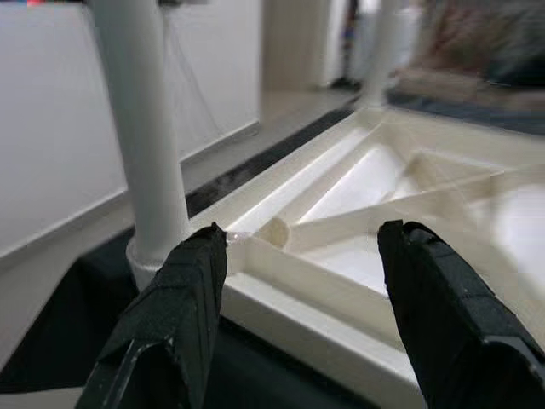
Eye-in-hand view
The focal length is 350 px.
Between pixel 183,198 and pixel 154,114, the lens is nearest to pixel 154,114.
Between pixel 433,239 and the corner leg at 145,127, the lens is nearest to pixel 433,239.
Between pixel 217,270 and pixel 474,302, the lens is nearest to pixel 474,302.
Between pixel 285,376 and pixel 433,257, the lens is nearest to pixel 433,257.
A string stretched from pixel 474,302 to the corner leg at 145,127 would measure 18.8 cm.
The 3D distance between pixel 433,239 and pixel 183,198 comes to 18.0 cm.
